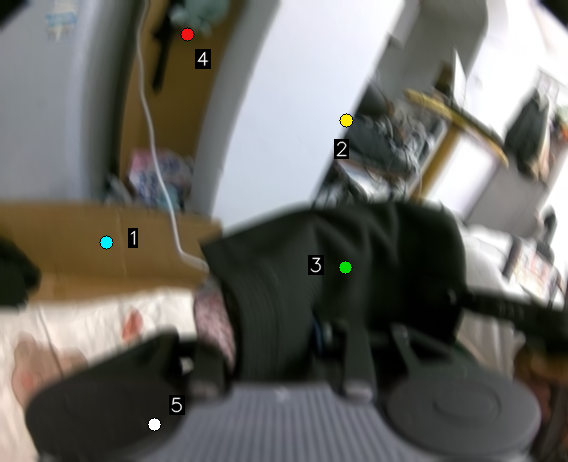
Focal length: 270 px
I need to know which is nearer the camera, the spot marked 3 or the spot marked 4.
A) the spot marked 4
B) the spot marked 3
B
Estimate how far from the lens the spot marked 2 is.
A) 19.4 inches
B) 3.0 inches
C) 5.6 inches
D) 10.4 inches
A
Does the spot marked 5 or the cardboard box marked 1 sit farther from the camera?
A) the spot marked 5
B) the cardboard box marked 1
B
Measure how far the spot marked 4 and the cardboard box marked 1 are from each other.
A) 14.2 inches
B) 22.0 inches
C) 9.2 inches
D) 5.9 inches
B
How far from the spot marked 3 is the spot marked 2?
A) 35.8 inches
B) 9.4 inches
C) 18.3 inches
C
